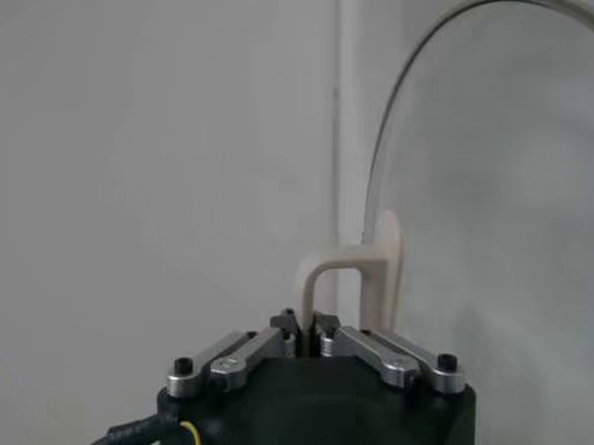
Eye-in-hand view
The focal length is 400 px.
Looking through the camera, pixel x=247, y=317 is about 54.7 cm away.
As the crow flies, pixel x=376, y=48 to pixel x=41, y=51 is 38.9 cm.
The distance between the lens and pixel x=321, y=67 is 50.1 cm.
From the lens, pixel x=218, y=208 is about 51.5 cm away.
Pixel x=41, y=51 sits 45.7 cm from the camera.
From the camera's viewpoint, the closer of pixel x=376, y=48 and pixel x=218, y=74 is pixel x=376, y=48.
